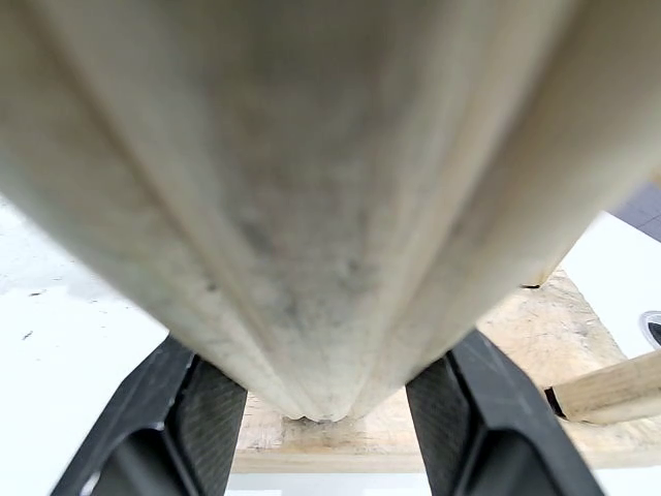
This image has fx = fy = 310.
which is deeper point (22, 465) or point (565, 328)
point (565, 328)
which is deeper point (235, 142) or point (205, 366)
point (205, 366)
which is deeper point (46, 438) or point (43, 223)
point (46, 438)
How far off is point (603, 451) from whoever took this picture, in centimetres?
11.9 cm
